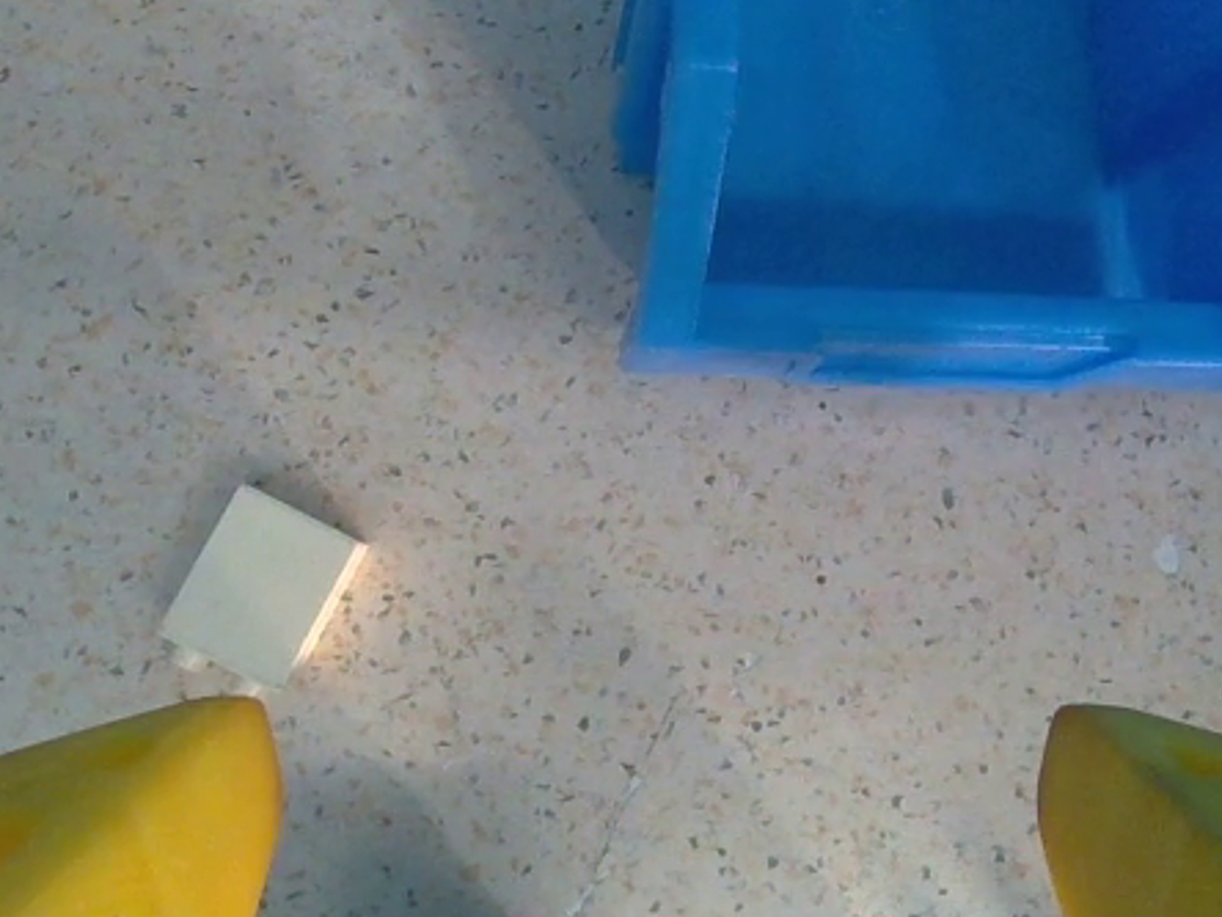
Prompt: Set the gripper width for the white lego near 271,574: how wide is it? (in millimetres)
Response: 33 millimeters

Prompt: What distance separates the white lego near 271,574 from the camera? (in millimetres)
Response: 246 millimeters

